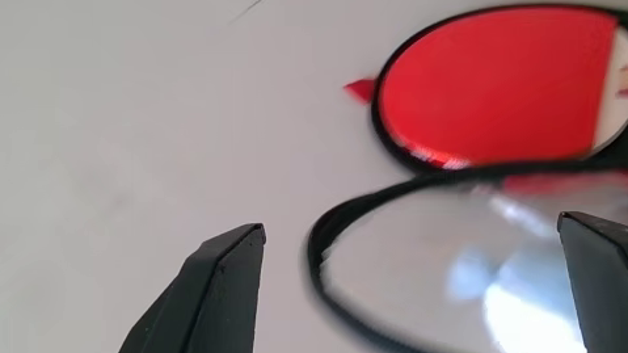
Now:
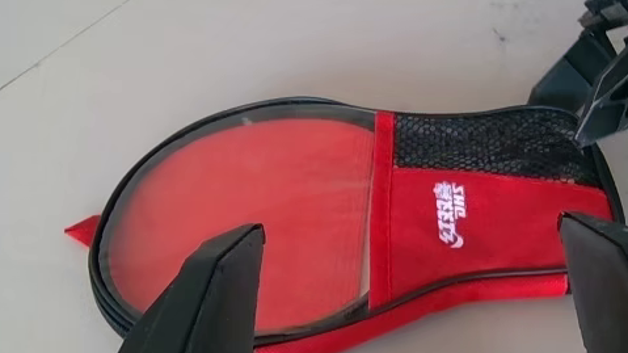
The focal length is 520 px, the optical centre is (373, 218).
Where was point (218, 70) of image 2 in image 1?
out of view
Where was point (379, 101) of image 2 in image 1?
[626, 1]
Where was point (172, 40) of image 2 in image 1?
out of view
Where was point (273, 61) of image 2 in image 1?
out of view
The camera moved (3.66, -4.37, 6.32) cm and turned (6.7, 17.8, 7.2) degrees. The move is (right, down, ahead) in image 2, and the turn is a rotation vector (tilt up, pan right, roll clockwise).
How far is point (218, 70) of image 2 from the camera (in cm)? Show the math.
Same point in image 1: out of view, so can't triangulate
Depth ≈ 41.2 cm
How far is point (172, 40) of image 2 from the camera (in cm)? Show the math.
Same point in image 1: out of view, so can't triangulate
Depth ≈ 44.7 cm
